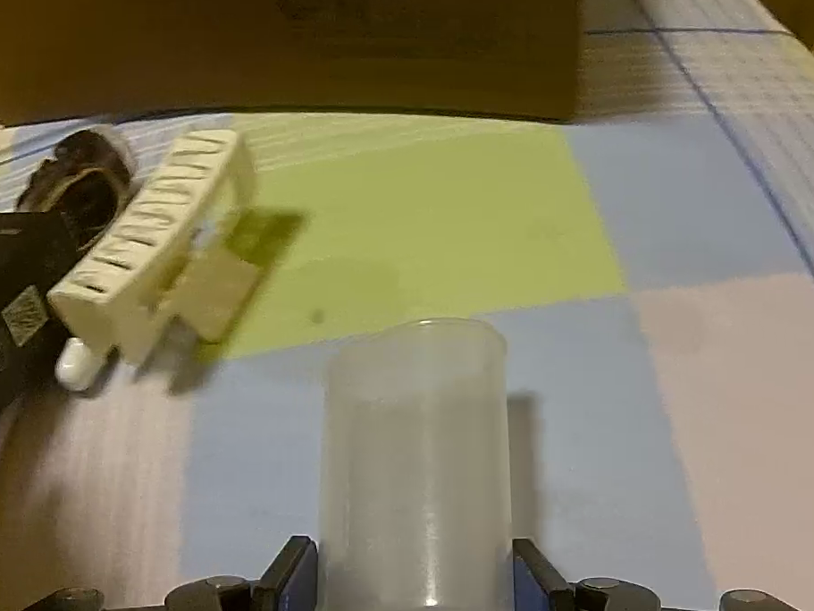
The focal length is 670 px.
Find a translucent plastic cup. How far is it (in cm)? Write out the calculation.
Location: (419, 480)
Opposite edges: (322, 479), (510, 479)
Size in pixels = 510 − 322 = 188 px
True size ≈ 4.0 cm
Depth = focal length × true size / size in pixels = 670 × 4.0 / 188 = 14.3 cm
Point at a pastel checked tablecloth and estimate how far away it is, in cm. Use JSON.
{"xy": [724, 347], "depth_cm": 19.8}
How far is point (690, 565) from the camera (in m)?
0.165
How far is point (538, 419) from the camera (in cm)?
19.4
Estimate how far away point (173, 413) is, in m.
0.211
